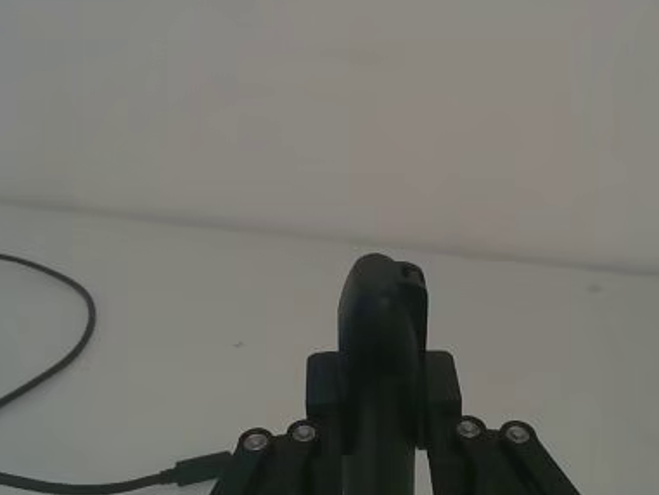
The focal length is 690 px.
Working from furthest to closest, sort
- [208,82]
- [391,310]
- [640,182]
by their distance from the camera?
1. [208,82]
2. [640,182]
3. [391,310]

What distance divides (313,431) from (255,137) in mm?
494

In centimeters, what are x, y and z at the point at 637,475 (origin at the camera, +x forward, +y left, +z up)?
(37.6, -17.2, -12.7)

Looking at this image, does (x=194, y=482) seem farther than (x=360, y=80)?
No

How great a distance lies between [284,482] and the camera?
0.137 m

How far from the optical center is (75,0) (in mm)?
600

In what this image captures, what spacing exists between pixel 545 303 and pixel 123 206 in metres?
0.420

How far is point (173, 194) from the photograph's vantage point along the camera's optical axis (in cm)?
67.3

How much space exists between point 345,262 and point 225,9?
0.237 metres

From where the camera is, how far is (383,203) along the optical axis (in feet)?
2.023

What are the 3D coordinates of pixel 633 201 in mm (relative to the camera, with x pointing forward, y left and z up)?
(560, -254, 38)

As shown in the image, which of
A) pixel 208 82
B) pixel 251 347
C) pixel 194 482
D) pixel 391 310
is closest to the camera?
pixel 391 310

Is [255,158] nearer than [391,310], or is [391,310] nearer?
[391,310]

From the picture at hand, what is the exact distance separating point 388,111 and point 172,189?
231mm

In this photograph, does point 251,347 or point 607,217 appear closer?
point 251,347

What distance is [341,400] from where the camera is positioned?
6.16 inches

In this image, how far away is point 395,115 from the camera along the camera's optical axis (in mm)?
575

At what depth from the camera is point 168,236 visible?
0.655m

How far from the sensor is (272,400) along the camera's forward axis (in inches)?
17.19

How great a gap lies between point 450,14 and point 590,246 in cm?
23.3

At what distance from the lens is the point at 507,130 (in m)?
0.557

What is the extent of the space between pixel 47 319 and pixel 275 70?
10.73 inches

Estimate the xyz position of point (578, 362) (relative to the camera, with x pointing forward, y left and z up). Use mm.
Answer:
(467, -172, -79)
